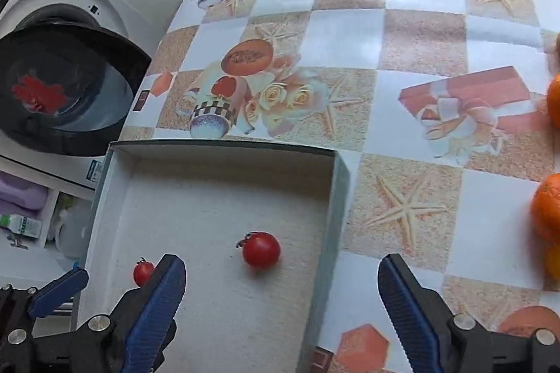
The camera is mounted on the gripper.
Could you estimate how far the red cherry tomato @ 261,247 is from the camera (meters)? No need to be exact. 0.18m
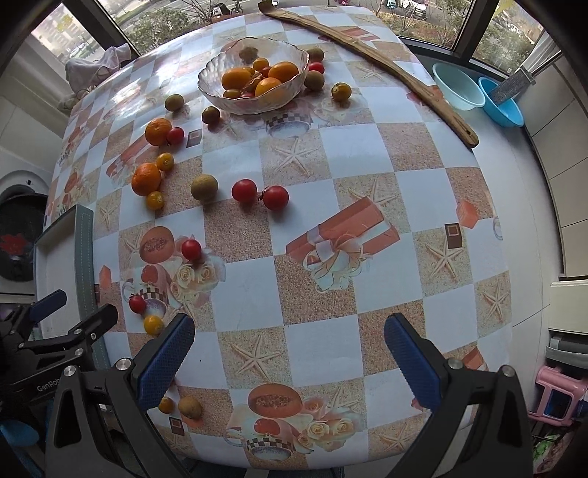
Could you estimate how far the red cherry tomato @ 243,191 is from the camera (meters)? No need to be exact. 0.20m
